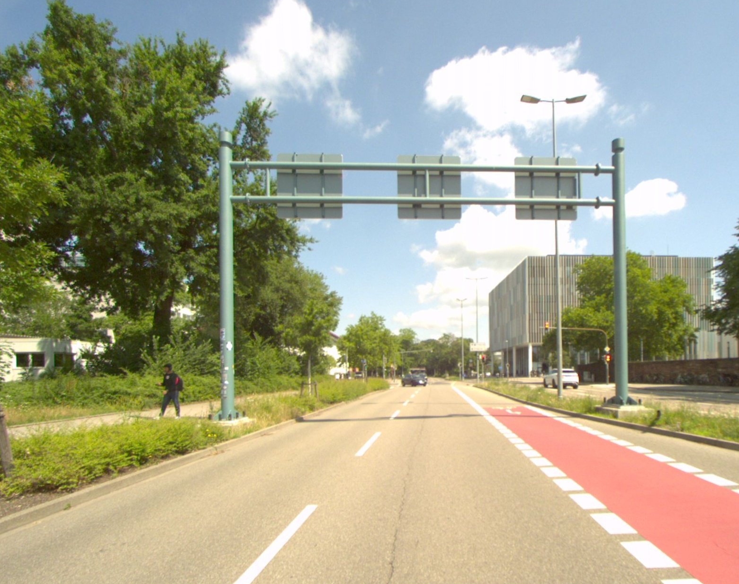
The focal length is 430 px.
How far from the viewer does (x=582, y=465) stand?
6.23m

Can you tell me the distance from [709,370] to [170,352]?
39.2 m

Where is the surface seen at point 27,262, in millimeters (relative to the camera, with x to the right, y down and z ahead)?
(-4181, -282, 6147)

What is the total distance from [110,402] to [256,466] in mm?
11416

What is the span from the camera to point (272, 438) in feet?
36.8

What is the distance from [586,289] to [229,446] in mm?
54377

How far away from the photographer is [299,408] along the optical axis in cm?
1495

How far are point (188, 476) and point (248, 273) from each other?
66.1 feet

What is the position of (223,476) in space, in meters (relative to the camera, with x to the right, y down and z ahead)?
(-2.45, 3.12, 7.23)

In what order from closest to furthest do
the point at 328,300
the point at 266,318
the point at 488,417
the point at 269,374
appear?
1. the point at 488,417
2. the point at 269,374
3. the point at 266,318
4. the point at 328,300

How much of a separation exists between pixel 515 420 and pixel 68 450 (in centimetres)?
1077

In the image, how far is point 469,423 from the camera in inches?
485

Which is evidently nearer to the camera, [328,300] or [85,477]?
[85,477]

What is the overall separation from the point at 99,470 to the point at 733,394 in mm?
32844

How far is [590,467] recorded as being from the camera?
6.12 metres

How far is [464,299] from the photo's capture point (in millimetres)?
75260

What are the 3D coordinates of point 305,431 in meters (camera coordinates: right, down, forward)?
(-1.81, 4.04, 12.26)

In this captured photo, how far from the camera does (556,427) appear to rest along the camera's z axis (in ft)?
34.2

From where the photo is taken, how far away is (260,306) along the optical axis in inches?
1555

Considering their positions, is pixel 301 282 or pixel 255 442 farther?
pixel 301 282

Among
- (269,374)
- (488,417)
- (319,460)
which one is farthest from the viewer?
(269,374)

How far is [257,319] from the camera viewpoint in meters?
37.4

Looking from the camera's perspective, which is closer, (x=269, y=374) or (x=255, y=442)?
(x=255, y=442)
